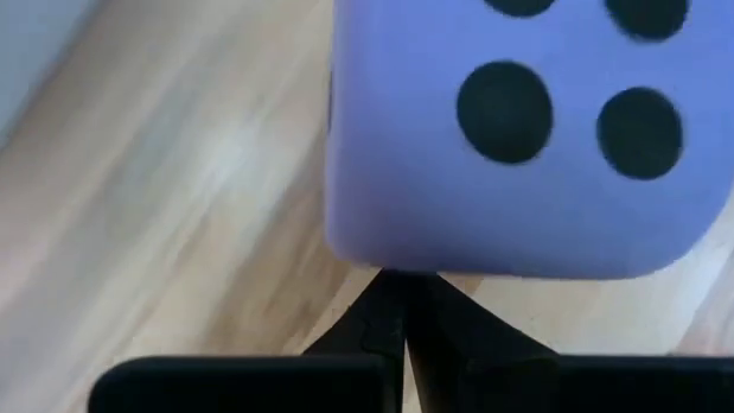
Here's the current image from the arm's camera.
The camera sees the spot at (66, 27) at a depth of 0.128m.
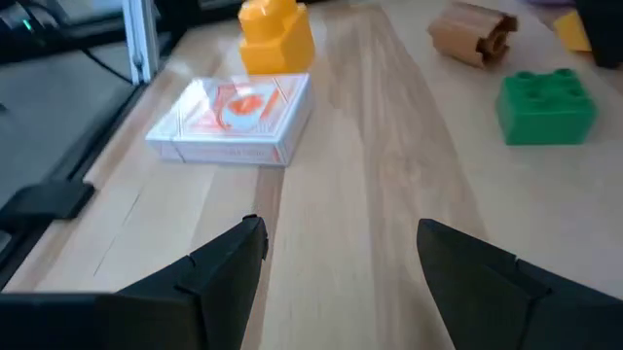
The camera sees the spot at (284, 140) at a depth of 0.173m.
